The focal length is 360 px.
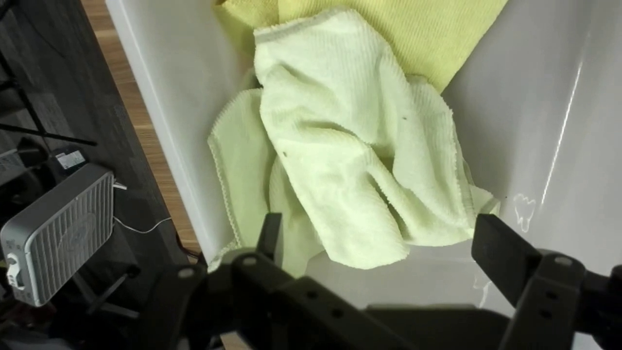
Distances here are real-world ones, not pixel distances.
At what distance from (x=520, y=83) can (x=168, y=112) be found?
0.714 feet

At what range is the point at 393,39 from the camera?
201 mm

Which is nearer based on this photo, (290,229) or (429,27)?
(429,27)

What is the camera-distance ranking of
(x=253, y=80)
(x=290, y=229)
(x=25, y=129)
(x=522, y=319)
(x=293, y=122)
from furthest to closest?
1. (x=25, y=129)
2. (x=290, y=229)
3. (x=253, y=80)
4. (x=293, y=122)
5. (x=522, y=319)

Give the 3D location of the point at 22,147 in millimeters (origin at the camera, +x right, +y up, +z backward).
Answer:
(-1446, 150, -1780)

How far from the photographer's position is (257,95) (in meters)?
0.23

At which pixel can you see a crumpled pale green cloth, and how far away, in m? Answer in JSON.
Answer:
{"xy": [335, 146], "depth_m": 0.219}

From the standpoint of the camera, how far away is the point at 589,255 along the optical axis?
23.0 centimetres

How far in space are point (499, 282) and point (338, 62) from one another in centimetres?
13.0

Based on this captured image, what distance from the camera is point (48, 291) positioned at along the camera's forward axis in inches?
63.81

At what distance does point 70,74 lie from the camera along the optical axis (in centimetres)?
149.7

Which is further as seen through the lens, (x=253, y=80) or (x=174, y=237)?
(x=174, y=237)

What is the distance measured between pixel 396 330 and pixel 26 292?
195.5 centimetres

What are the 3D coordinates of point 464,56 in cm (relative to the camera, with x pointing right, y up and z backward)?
(8.8, 7.0, -20.7)

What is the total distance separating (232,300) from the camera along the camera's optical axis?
0.11m

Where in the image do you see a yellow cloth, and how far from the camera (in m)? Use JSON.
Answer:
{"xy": [413, 34], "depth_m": 0.199}

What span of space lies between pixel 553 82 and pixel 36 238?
5.653 feet

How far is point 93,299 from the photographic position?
7.385ft

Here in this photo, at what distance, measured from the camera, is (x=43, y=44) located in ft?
4.74
